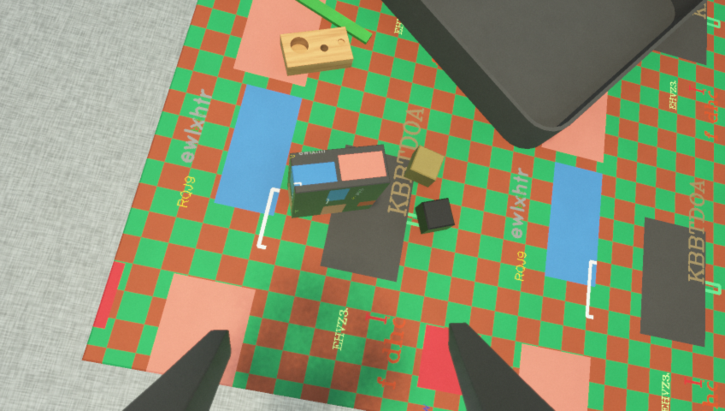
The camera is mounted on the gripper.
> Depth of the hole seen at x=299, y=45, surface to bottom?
About 15 millimetres.
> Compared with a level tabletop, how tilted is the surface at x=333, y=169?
About 0°.
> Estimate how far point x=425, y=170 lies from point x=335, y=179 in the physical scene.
About 135 millimetres.
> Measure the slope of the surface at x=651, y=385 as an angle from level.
About 0°.
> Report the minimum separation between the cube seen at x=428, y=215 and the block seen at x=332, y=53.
About 181 millimetres.
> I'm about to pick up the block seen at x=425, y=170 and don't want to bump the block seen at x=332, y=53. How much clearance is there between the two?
About 125 millimetres.
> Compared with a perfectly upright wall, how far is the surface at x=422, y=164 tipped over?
About 90°.
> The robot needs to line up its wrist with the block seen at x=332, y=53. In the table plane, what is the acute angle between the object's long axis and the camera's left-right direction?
About 14°.
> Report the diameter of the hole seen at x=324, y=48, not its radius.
About 9 millimetres.
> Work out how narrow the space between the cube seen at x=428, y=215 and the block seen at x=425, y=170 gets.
About 21 millimetres.
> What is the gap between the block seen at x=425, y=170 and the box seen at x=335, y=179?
About 45 millimetres.
